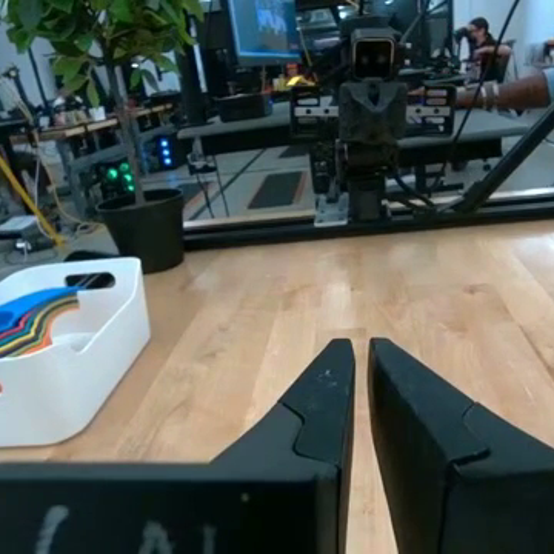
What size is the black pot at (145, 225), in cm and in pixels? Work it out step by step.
True size ≈ 9.4 cm
Edges: (114, 239), (181, 224)
Apparent size = √((181 - 114)² + (239 - 224)²) = 69 px
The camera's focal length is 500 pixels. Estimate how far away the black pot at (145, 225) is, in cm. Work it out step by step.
Distance from the camera = focal length × true size / apparent size = 500 × 9.4 / 69 = 68.1 cm
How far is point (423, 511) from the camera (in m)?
0.07
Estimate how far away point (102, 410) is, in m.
0.41
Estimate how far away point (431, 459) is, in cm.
6.6
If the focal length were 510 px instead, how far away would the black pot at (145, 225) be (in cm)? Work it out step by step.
Distance from the camera = focal length × true size / apparent size = 510 × 9.4 / 69 = 69.5 cm
